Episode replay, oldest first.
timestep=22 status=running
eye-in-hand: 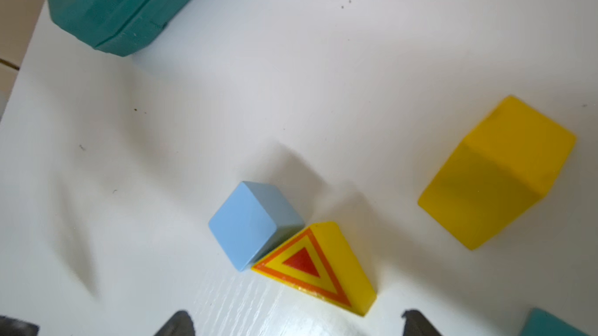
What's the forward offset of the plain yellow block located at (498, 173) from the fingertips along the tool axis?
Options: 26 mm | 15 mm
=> 26 mm
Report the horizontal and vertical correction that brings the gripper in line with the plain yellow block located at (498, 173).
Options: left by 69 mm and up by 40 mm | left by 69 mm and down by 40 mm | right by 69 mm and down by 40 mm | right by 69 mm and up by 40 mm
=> right by 69 mm and up by 40 mm
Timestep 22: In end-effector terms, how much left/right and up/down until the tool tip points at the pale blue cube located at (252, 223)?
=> left by 20 mm and up by 3 mm
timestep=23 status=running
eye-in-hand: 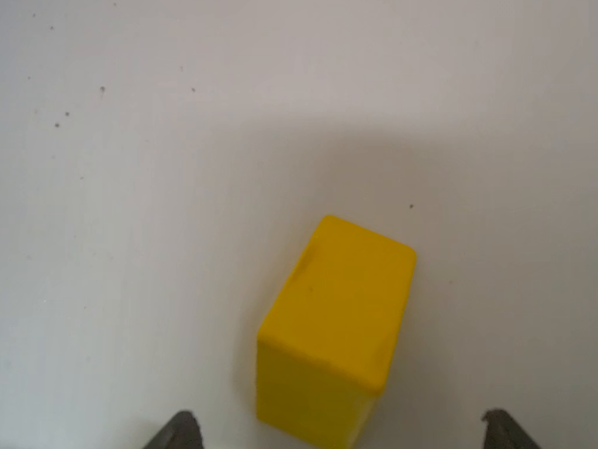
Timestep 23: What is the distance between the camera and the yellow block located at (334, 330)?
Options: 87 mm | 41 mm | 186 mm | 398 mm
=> 87 mm
